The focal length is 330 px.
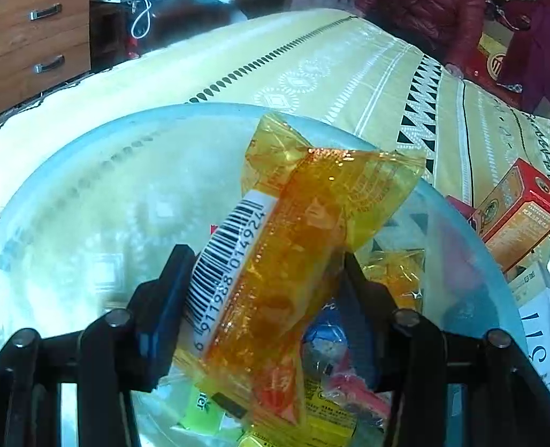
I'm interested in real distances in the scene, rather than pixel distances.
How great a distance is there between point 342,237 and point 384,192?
0.022m

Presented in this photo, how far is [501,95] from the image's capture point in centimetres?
128.5

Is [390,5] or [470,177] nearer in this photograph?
[470,177]

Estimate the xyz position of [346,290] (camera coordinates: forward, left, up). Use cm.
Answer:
(9.8, -2.2, -2.1)

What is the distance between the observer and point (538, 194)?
0.282 m

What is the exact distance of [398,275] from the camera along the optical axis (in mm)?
250

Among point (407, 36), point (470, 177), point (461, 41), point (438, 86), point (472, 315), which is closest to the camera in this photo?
point (472, 315)

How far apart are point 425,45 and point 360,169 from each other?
1457mm

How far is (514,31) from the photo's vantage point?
1.073 meters

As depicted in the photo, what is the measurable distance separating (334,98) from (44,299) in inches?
21.22

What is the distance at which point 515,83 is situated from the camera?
1203 millimetres

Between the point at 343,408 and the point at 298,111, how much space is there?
1.400 ft

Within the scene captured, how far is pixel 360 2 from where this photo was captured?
1.319m

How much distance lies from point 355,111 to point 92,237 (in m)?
0.475

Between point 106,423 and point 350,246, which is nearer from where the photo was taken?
point 106,423

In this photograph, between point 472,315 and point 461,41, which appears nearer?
point 472,315

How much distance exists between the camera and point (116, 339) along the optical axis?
0.068 m

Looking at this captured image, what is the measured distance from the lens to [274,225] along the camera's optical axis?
0.096 m

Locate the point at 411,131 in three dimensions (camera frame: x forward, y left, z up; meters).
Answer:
(0.573, -0.264, 0.167)

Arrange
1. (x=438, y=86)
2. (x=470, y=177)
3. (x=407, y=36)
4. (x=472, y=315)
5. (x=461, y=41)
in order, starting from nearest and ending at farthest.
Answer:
(x=472, y=315) < (x=470, y=177) < (x=438, y=86) < (x=461, y=41) < (x=407, y=36)

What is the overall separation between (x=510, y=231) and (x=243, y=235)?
1.206 feet

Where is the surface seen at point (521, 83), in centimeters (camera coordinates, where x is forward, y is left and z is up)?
(117.4, -124.8, 62.9)

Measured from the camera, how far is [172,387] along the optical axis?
0.202 metres
